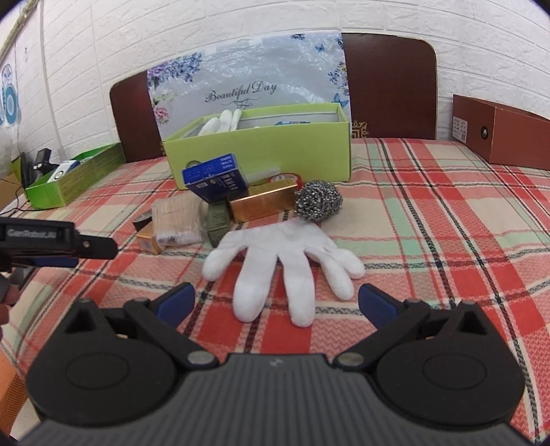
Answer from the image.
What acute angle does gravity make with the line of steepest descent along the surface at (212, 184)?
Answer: 43°.
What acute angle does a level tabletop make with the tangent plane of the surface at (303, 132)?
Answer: 87°.
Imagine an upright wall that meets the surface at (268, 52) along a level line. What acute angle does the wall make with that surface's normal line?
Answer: 87°.
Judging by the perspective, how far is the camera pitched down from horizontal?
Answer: 33°.
